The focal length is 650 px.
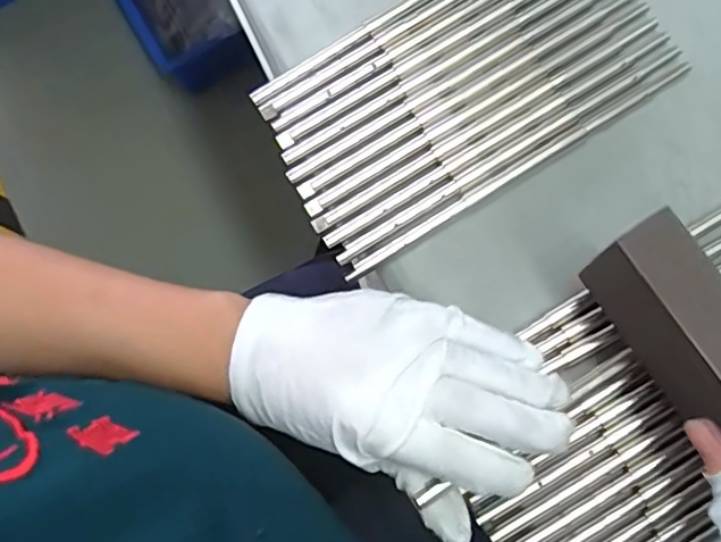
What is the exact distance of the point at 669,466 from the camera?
0.296m

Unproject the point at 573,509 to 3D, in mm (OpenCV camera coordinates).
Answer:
(100, 112, 299)

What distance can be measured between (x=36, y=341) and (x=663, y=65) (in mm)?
338

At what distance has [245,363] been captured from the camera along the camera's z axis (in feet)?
0.965

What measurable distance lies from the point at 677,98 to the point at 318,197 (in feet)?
0.646

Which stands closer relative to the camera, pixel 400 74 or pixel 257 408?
pixel 257 408

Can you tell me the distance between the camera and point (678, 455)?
29.7cm

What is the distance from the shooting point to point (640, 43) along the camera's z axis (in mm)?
339

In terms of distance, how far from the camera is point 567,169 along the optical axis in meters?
0.334

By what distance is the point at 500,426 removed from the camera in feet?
0.892

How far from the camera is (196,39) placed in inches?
42.31

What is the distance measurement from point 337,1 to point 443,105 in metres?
0.085

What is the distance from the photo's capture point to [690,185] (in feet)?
1.068

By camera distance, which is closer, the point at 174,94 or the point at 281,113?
the point at 281,113

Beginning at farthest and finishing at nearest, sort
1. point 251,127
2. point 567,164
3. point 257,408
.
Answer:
point 251,127
point 567,164
point 257,408

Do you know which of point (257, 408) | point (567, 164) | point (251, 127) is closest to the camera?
point (257, 408)

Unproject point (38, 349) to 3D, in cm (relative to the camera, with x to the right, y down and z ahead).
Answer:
(-14.3, 3.5, 30.7)

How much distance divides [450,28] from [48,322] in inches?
9.71

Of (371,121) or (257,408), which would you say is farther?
(371,121)

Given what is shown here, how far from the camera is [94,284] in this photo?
322 mm

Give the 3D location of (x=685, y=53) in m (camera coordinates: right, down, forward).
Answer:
(0.174, -0.116, 0.337)

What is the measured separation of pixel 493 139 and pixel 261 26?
0.144m

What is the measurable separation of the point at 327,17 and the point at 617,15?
0.517ft
